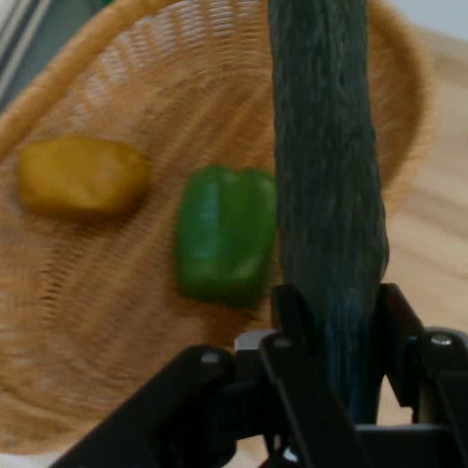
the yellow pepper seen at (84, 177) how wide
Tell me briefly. Somewhere near 5.7 centimetres.
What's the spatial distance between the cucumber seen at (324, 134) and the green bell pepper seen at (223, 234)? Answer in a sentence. It's about 21.2 centimetres.
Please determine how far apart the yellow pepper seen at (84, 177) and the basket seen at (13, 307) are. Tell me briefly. About 9.9 centimetres, straight-line.
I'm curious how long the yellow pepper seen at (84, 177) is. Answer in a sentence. My estimate is 8.7 centimetres.
